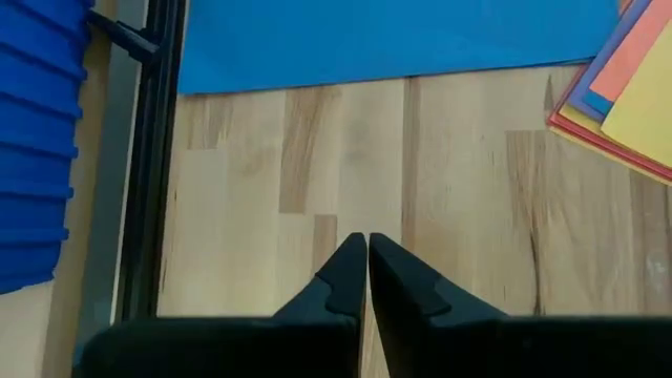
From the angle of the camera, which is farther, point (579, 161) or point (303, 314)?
point (579, 161)

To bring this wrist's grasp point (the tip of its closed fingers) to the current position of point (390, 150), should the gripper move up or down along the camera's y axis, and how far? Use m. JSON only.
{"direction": "up", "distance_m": 0.047}

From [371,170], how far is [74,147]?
0.233m

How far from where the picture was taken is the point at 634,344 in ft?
0.116

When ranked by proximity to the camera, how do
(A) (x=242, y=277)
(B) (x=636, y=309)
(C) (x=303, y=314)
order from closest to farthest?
1. (C) (x=303, y=314)
2. (B) (x=636, y=309)
3. (A) (x=242, y=277)

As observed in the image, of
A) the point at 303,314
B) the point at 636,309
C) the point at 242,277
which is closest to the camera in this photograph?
the point at 303,314

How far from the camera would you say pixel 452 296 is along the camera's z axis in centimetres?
6.5

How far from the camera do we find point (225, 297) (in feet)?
0.818

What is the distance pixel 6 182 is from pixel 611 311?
0.379m

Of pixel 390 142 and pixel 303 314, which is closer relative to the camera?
pixel 303 314

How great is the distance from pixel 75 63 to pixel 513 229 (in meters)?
0.345

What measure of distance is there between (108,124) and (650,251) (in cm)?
39.4

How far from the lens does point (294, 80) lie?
0.255 meters

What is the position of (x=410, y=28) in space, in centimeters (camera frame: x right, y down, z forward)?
(5.0, -11.5, 23.8)

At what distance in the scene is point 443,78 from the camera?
229 mm

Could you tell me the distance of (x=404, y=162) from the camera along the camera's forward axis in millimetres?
229

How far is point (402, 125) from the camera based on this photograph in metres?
0.232

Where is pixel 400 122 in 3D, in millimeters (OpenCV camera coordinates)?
(42, -48, 233)

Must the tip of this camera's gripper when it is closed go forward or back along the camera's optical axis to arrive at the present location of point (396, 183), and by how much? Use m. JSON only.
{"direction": "forward", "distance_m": 0.119}

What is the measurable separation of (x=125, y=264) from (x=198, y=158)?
0.316 feet

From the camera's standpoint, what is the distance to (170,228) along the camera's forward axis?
267 mm

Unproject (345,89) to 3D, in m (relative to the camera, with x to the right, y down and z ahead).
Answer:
(0.005, -0.074, 0.245)

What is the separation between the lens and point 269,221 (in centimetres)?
24.8

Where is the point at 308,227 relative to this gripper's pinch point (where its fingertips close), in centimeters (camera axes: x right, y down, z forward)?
(-3.2, 0.6, 13.1)

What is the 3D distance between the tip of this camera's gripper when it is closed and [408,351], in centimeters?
4.4

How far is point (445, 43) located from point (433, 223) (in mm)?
122
